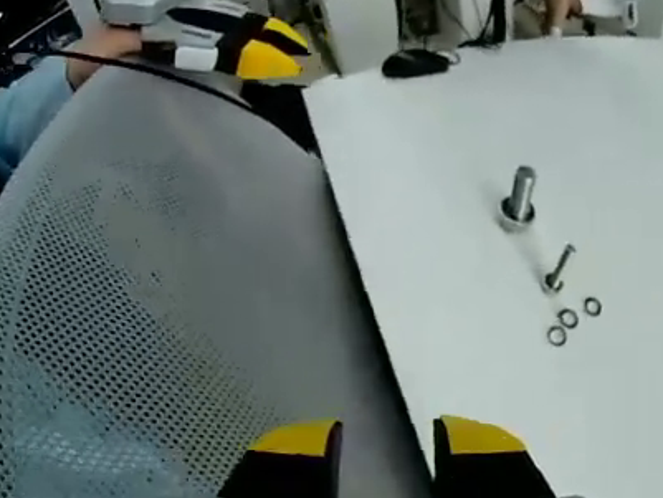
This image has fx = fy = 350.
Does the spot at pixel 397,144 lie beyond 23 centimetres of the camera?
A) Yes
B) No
A
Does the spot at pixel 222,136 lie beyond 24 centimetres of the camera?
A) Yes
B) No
A
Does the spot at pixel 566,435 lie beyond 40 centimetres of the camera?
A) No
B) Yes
A
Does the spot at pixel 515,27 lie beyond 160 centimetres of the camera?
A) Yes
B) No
A
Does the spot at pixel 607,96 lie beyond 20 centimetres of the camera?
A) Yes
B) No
A
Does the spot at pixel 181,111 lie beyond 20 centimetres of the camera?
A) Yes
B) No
A
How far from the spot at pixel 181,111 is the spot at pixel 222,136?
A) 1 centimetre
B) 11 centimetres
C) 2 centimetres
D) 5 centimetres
D
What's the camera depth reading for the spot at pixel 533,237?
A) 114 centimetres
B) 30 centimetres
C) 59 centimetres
B
